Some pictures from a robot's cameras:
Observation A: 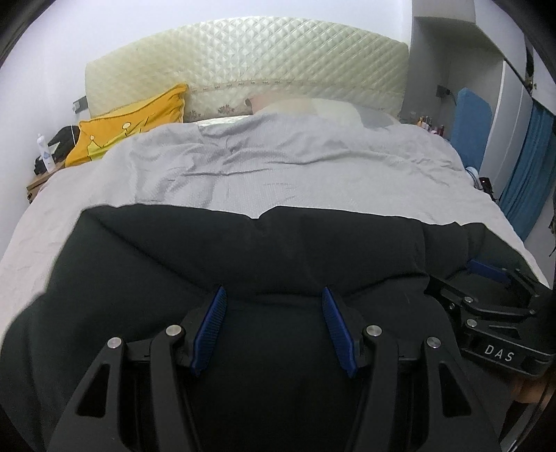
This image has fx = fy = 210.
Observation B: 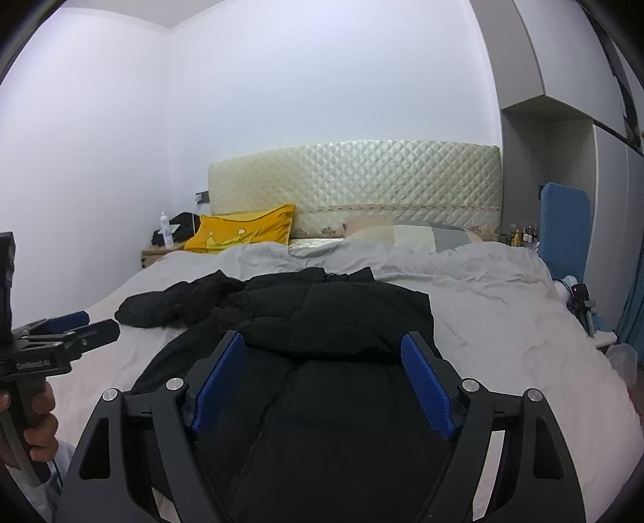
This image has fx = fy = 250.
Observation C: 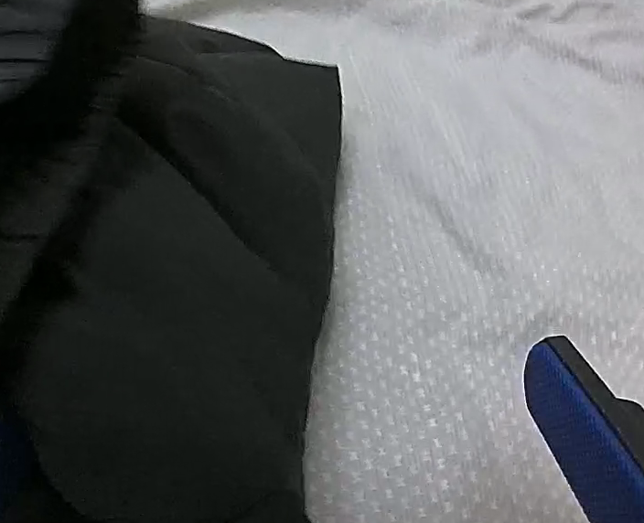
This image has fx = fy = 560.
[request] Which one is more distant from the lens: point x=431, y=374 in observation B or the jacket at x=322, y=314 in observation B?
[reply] The jacket at x=322, y=314 in observation B
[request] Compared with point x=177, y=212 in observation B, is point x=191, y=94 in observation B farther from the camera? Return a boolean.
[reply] False
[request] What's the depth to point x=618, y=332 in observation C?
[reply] 199 mm
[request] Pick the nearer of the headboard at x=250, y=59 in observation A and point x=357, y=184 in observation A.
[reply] Point x=357, y=184 in observation A
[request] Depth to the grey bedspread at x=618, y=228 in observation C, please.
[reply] 239 mm
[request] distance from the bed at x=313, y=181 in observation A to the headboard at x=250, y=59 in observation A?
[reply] 755 mm
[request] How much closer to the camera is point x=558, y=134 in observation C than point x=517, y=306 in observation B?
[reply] 248 mm
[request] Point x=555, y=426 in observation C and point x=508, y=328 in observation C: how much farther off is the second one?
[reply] 100 mm
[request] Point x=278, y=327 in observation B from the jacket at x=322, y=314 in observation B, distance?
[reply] 85 mm
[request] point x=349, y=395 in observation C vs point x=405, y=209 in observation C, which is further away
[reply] Point x=405, y=209 in observation C
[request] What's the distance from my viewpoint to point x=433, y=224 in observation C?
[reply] 243 mm
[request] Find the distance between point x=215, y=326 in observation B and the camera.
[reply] 524 mm
